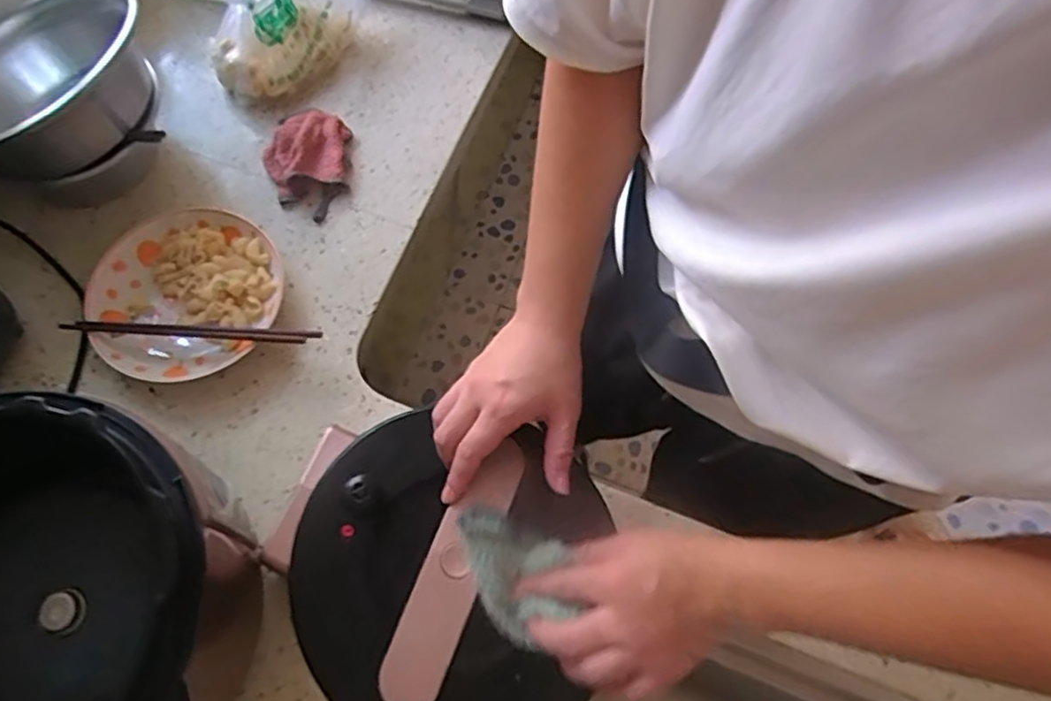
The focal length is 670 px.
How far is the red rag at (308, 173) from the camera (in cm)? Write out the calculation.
Opposite edges: (316, 109), (316, 224)
Real size: about 13.3 cm
Size in pixels = 224 - 109 = 115 px
Distance = focal length * real size / size in pixels = 670 * 13.3 / 115 = 77.5 cm
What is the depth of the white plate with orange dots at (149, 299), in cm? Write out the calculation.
Opposite edges: (85, 296), (284, 296)
Real size: about 21.0 cm
Size in pixels = 284 - 85 = 199 px
Distance = focal length * real size / size in pixels = 670 * 21.0 / 199 = 70.7 cm
